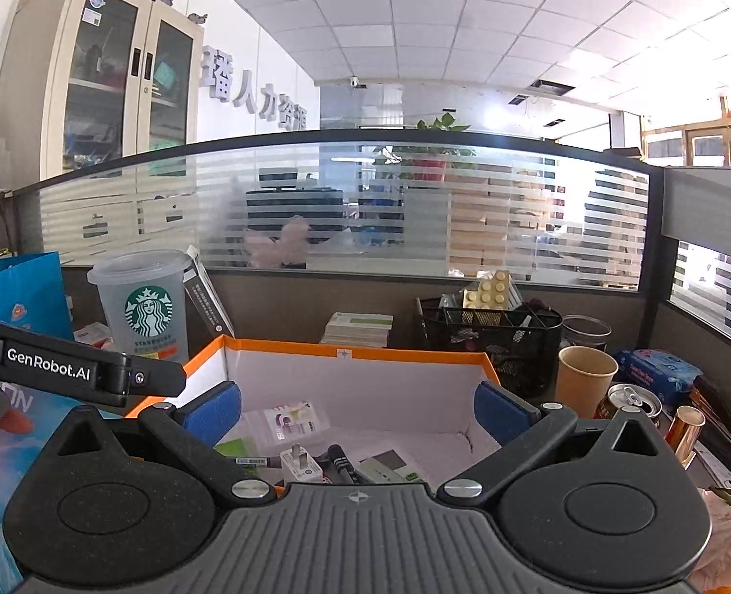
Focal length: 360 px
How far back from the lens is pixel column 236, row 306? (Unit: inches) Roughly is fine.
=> 23 inches.
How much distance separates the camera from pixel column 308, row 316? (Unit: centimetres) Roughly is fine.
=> 57 centimetres.
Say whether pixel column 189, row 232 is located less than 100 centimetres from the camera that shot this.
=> Yes.
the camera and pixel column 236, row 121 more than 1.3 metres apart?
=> Yes.
